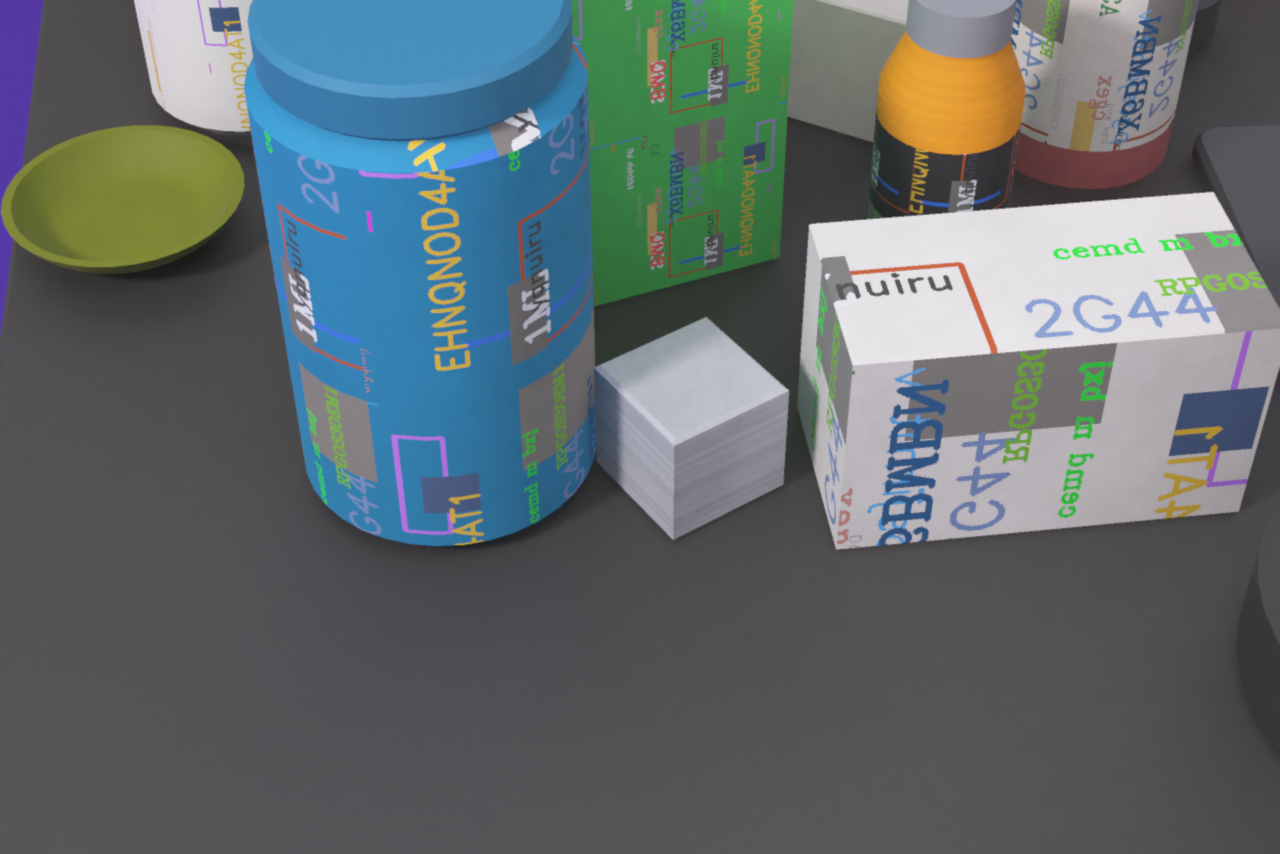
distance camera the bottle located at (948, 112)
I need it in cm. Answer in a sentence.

In this image, the depth of the bottle located at (948, 112) is roughly 56.5 cm.

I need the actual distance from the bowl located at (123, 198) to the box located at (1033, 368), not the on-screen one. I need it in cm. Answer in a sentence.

distance from the bowl located at (123, 198) to the box located at (1033, 368) is roughly 31.3 cm

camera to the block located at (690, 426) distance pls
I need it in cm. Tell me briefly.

The depth of the block located at (690, 426) is 52.3 cm.

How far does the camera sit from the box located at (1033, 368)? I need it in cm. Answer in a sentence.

The box located at (1033, 368) has a depth from the camera of 50.4 cm.

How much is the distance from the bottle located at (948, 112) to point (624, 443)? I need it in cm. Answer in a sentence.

Point (624, 443) lies at a distance from the bottle located at (948, 112) of about 13.2 cm.

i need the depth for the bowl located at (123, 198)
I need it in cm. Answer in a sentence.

The camera's distance to the bowl located at (123, 198) comes out to 65.4 cm.

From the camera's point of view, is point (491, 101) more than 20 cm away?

Yes.

